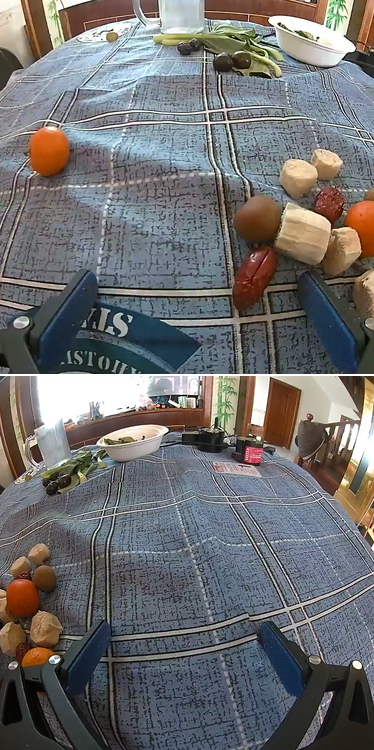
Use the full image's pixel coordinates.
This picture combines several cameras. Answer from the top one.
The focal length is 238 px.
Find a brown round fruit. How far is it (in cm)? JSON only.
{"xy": [257, 218], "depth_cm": 11.0}
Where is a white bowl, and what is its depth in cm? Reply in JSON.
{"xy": [311, 43], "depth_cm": 24.4}
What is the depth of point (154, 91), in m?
0.209
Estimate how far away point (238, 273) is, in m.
0.104
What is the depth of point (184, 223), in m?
0.128
